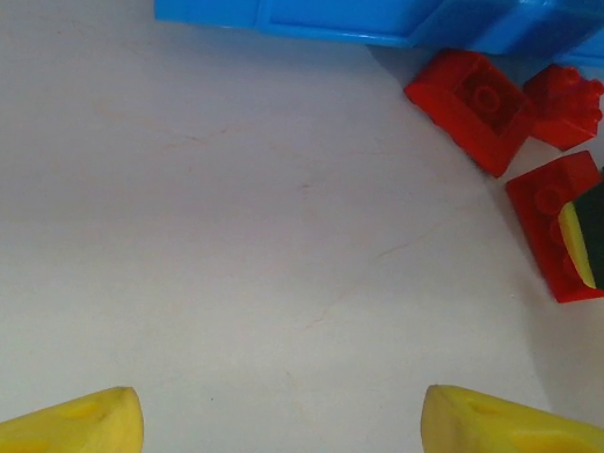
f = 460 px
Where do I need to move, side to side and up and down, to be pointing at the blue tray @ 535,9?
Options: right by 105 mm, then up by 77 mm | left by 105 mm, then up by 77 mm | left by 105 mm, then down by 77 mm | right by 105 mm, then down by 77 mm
right by 105 mm, then up by 77 mm
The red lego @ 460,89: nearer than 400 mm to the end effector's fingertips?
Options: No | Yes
Yes
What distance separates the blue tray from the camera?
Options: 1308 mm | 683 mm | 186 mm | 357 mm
186 mm
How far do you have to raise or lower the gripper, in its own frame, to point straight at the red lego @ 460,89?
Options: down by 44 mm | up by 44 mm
up by 44 mm
